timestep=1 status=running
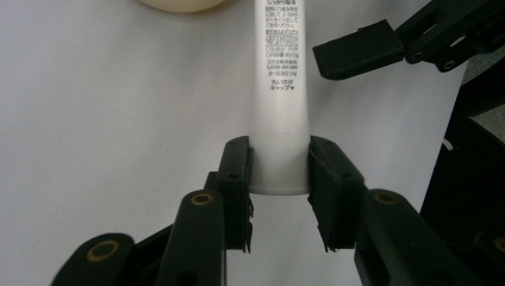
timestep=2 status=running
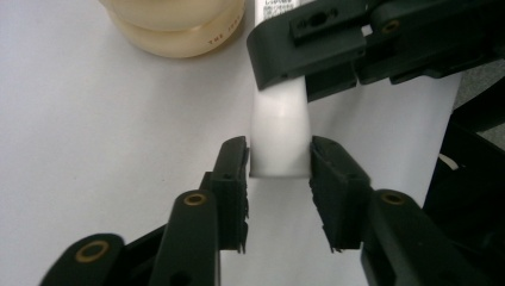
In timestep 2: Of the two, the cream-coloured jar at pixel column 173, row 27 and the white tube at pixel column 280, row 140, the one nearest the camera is the white tube.
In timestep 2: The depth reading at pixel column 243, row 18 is 0.21m.
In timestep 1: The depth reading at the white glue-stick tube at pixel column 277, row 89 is 0.08m.
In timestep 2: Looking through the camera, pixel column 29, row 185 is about 0.18m away.
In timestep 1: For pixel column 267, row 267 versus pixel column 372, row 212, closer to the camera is pixel column 372, row 212.
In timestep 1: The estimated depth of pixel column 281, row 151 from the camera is 0.08m.
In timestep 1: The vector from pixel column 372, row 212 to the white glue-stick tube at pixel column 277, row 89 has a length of 0.04m.
